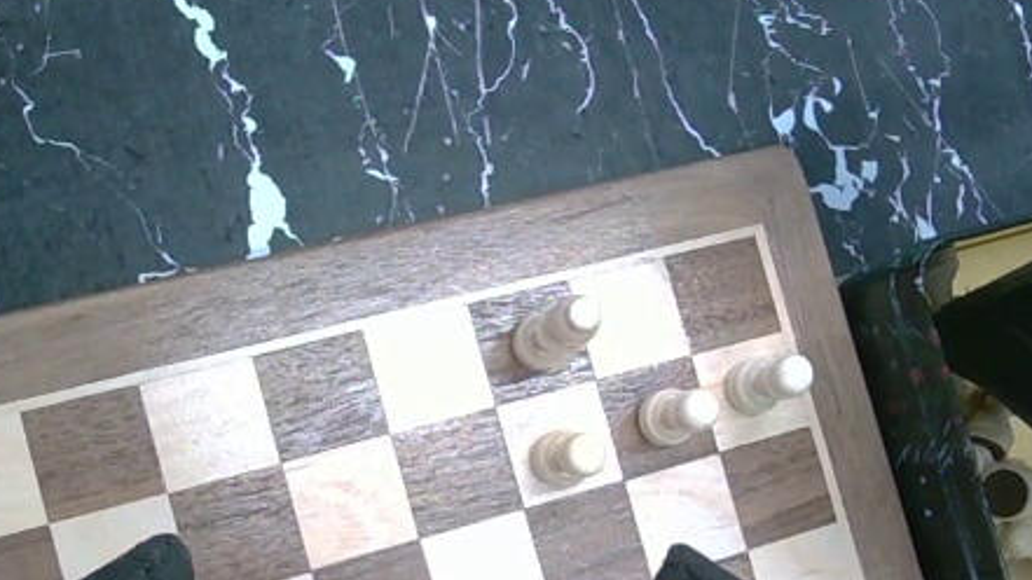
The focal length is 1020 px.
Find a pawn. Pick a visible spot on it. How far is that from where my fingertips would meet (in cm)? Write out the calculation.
Where the fingertips would meet: at (419, 563), depth ≈ 14.9 cm
Pawn: at (677, 410), depth ≈ 27.8 cm
Ahead = object depth - fingertip depth = 27.8 - 14.9 = 12.9 cm
Right of the fingertips ≈ 6.9 cm
Down from the fingertips ≈ -2.6 cm
Straight-line distance = √(ahead² + right² + down²) = √(12.9² + 6.9² + (-2.6)²) = 14.9 cm
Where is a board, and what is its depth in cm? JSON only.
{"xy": [284, 408], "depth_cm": 27.2}
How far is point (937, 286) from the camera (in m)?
0.31
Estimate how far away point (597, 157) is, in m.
0.32
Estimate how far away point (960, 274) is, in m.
0.33
